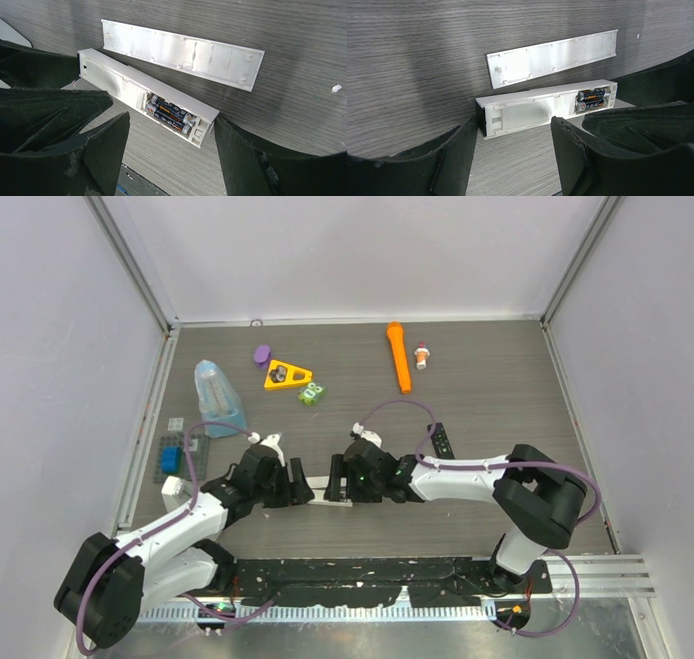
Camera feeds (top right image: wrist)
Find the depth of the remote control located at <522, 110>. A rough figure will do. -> Roughly 143 millimeters
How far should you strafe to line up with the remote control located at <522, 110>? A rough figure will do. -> Right: 5 millimeters
